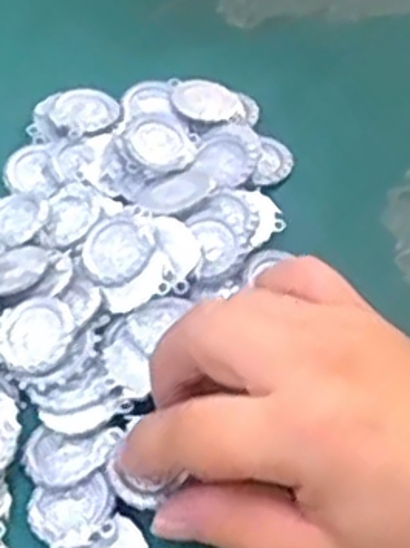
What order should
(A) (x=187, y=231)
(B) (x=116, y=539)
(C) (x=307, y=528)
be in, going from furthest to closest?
(A) (x=187, y=231)
(B) (x=116, y=539)
(C) (x=307, y=528)

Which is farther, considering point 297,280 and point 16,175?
point 16,175

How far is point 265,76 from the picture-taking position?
0.425 meters

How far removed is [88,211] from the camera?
0.376 metres

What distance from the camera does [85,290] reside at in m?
0.354

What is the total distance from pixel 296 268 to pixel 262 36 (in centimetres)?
16.9

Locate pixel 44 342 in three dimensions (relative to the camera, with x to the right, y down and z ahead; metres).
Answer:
(-0.056, 0.023, 0.340)

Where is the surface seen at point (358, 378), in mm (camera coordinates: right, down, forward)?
(44, 30, 275)

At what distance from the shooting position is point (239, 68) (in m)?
0.428

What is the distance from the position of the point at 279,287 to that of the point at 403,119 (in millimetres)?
144

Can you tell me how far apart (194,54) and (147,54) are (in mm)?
21

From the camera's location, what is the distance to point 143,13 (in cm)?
45.0

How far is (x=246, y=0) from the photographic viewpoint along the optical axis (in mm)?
459

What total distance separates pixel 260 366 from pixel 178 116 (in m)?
0.160

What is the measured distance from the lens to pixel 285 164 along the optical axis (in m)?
0.398

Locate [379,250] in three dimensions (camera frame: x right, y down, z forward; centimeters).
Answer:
(6.9, -1.0, 37.3)

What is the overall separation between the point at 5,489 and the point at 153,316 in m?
0.077

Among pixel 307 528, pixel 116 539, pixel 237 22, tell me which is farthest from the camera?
pixel 237 22

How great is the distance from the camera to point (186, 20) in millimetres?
449

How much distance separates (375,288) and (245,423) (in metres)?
0.115

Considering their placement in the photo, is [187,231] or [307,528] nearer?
[307,528]

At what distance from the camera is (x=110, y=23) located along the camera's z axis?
0.447 m
